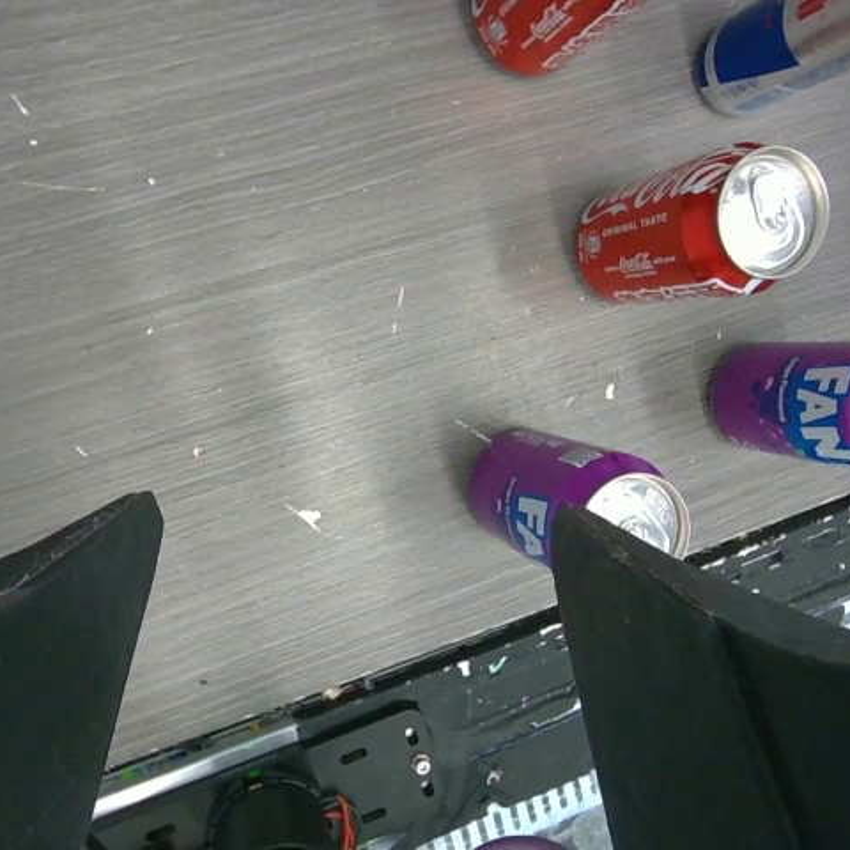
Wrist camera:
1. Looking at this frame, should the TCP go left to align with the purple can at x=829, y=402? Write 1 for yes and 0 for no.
0
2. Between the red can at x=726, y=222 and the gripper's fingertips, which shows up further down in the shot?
the gripper's fingertips
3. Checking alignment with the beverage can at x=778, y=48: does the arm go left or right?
right
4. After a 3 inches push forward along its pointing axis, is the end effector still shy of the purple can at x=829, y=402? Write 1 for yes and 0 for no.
1
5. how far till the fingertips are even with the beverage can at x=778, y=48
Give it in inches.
11.0 inches
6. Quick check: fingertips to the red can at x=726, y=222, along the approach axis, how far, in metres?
0.166 metres
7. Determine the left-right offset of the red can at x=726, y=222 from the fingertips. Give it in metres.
right by 0.153 metres
